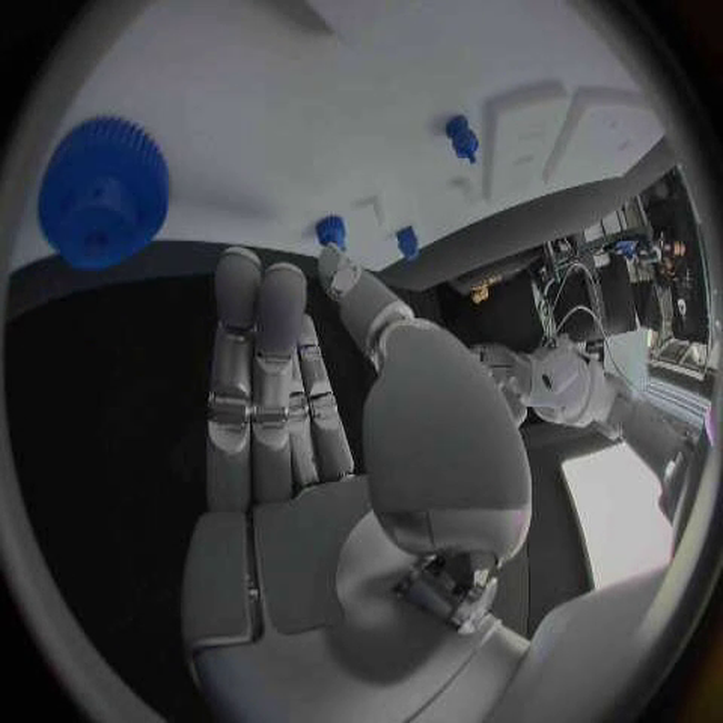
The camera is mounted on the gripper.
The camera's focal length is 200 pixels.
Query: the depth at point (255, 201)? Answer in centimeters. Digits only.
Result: 9.3
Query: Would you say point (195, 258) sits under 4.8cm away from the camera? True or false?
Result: False
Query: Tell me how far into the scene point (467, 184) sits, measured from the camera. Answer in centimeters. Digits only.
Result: 12.9
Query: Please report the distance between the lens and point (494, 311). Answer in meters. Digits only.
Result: 2.115
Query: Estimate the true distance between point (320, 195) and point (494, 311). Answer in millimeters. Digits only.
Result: 2670
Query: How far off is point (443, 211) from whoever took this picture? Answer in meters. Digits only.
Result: 0.168
